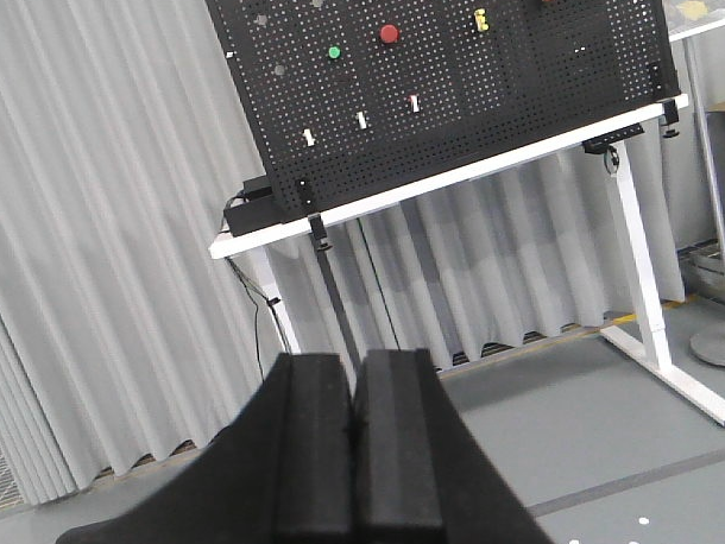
Can you tell how far the surface at (605, 108) is from the camera? Reply in plain English.
=> Around 1.37 m.
The surface at (465, 11) is how far from the camera? Reply in plain English.
=> Maybe 1.29 m.
From the camera's point of view, is the surface at (145, 406) or the surface at (392, 134) farther away? Reply in plain English.
=> That's the surface at (145, 406).
Determine the additional camera distance of the surface at (506, 200) over the surface at (691, 387). Reply in plain English.
=> Roughly 0.39 m farther from the camera.
Need depth of the surface at (509, 465) from the camera. Reply in plain English.
=> The surface at (509, 465) sits about 1.66 m away.
